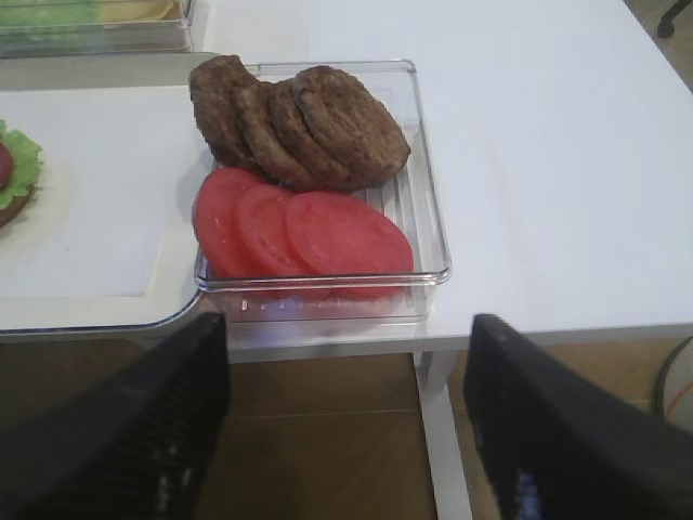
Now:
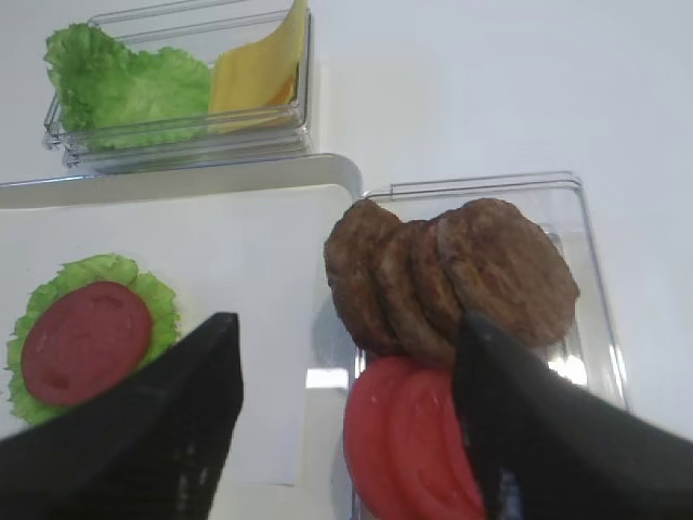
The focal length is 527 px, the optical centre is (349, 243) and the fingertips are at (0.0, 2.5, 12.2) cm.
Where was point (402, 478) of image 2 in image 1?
[243, 240]
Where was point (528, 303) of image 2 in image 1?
[365, 138]
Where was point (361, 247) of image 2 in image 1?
[224, 82]
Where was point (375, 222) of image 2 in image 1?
[239, 75]
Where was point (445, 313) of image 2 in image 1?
[293, 130]
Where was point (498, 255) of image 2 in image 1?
[344, 106]
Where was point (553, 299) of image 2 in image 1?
[388, 147]
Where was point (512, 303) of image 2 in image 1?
[351, 134]
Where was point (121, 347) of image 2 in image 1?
out of view
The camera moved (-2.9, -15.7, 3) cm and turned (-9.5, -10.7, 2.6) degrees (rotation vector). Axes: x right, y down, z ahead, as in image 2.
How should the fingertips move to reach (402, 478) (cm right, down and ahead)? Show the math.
Same point in image 1: (243, 240)
Lens distortion: small
With the camera's turn undone = (243, 240) rotated by (9.5, 10.7, -2.6) degrees = (340, 155)
Parallax in y = 155 − 478 = -323 px
Pixels from centre = 155 − 243 = -88 px
Depth = (focal length × move down − pixels from centre × move ahead) / parallax = (527 × (-15.7) − (-88) × 3) / (-323) = (-8273.9 − (-264)) / (-323) = -8009.9 / (-323) = 24.8 cm
Right of the camera ≈ 2.5 cm
Down from the camera ≈ 10.9 cm
Offset = (right, down, depth) − fingertips = (2.5, 10.9, 24.8) − (0.0, 2.5, 12.2) = (2.5, 8.4, 12.6) cm
Is that point where the fingertips would close? no
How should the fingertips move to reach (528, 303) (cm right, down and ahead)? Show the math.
Same point in image 1: (365, 138)
Lens distortion: small
With the camera's turn undone = (365, 138) rotated by (9.5, 10.7, -2.6) degrees = (461, 36)
Parallax in y = 36 − 303 = -267 px
Pixels from centre = 36 − 243 = -207 px
Depth = (focal length × move down − pixels from centre × move ahead) / parallax = (527 × (-15.7) − (-207) × 3) / (-267) = (-8273.9 − (-621)) / (-267) = -7652.9 / (-267) = 28.7 cm
Right of the camera = (x − centre x) × depth / focal length = (528 − 349) × 28.7 / 527 = 9.7 cm
Down from the camera = (y − centre y) × depth / focal length = (303 − 243) × 28.7 / 527 = 3.3 cm
Offset = (right, down, depth) − fingertips = (9.7, 3.3, 28.7) − (0.0, 2.5, 12.2) = (9.7, 0.8, 16.5) cm
Is that point where the fingertips would close? no
